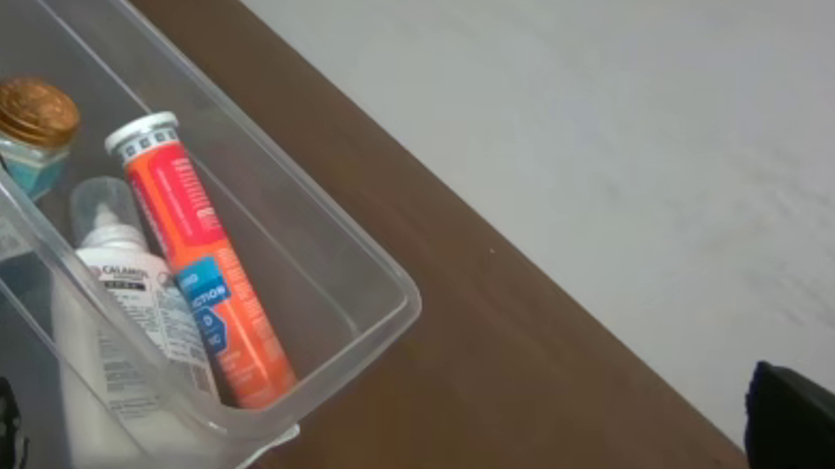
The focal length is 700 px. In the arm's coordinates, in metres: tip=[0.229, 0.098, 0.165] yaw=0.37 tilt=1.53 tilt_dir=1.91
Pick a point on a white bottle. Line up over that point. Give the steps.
White bottle: at (172, 459)
Going straight down, the gripper lands: below the image
Offset right in the image ≈ 0.011 m
Offset up in the image ≈ 0.086 m
Image right, in the arm's axes = (cos(yaw), sin(yaw)) = (cos(0.37), sin(0.37)) = (0.932, 0.362)
Image up, in the arm's axes = (-sin(yaw), cos(yaw)) = (-0.362, 0.932)
Move = offset right × image right + offset up × image up = 0.011 × (0.932, 0.362) + 0.086 × (-0.362, 0.932) = (-0.021, 0.084) m
Target = tip + move = (0.229, 0.098) + (-0.021, 0.084) = (0.208, 0.182) m
Length of the move = √((-0.021)² + 0.084²) = 0.087 m
Already lined up (within 0.02 m)? 0.087 ≥ 0.02, so no
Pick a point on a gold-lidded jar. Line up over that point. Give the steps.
Gold-lidded jar: at (28, 112)
Going straight down, the gripper lands: below the image
Offset right in the image ≈ -0.099 m
Offset up in the image ≈ 0.222 m
Image right, in the arm's axes = (cos(yaw), sin(yaw)) = (cos(0.37), sin(0.37)) = (0.932, 0.362)
Image up, in the arm's axes = (-sin(yaw), cos(yaw)) = (-0.362, 0.932)
Move = offset right × image right + offset up × image up = -0.099 × (0.932, 0.362) + 0.222 × (-0.362, 0.932) = (-0.173, 0.171) m
Target = tip + move = (0.229, 0.098) + (-0.173, 0.171) = (0.056, 0.269) m
Length of the move = √((-0.173)² + 0.171²) = 0.243 m
Already lined up (within 0.02 m)? 0.243 ≥ 0.02, so no
